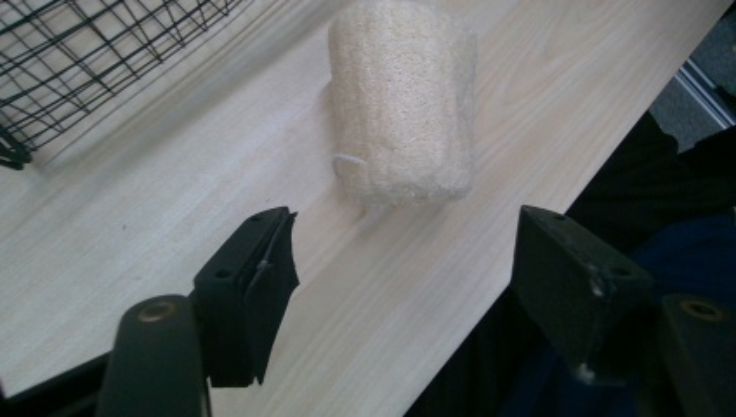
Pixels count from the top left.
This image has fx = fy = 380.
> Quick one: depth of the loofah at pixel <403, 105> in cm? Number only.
14
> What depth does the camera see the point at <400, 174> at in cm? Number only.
14
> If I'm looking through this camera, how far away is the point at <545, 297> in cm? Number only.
8
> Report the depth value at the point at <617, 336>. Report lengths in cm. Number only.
7
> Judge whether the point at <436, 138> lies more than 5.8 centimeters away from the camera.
Yes.
